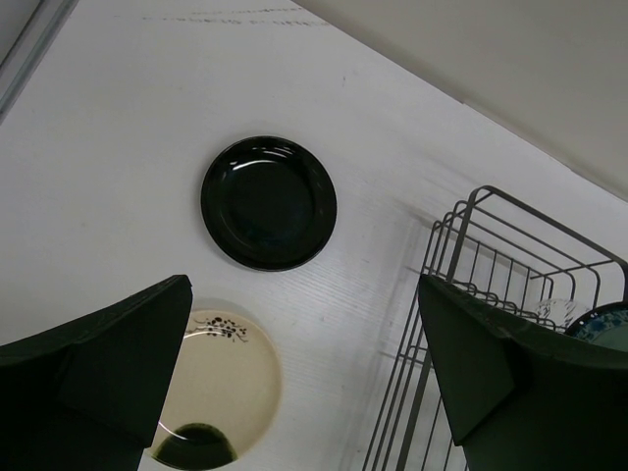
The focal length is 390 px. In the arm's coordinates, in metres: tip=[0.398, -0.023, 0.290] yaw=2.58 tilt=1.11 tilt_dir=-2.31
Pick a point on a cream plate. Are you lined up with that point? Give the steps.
Cream plate: at (226, 383)
Where the gripper would land if it went straight down: (221, 302)
Gap right in the picture: about 0.008 m
Gap up in the picture: about -0.081 m
Picture right, in the arm's axes = (cos(yaw), sin(yaw)) = (cos(2.58), sin(2.58)) = (-0.846, 0.533)
Picture up, in the arm's axes = (-sin(yaw), cos(yaw)) = (-0.533, -0.846)
Move = gap right * picture right + gap up * picture up = 0.008 * (-0.846, 0.533) + (-0.081) * (-0.533, -0.846) = (0.036, 0.073) m
New position = tip + move = (0.398, -0.023) + (0.036, 0.073) = (0.434, 0.050) m
Distance to move = sqrt(0.036^2 + 0.073^2) = 0.081 m
Lined up (within 0.02 m)? 0.081 >= 0.02, so no
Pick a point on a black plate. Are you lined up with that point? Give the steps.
Black plate: at (268, 202)
Where the gripper would land if it went straight down: (221, 302)
Gap right in the picture: about 0.045 m
Gap up in the picture: about 0.110 m
Picture right, in the arm's axes = (cos(yaw), sin(yaw)) = (cos(2.58), sin(2.58)) = (-0.846, 0.533)
Picture up, in the arm's axes = (-sin(yaw), cos(yaw)) = (-0.533, -0.846)
Move = gap right * picture right + gap up * picture up = 0.045 * (-0.846, 0.533) + 0.110 * (-0.533, -0.846) = (-0.097, -0.069) m
New position = tip + move = (0.398, -0.023) + (-0.097, -0.069) = (0.301, -0.092) m
Distance to move = sqrt((-0.097)^2 + (-0.069)^2) = 0.119 m
Lined up (within 0.02 m)? 0.119 >= 0.02, so no
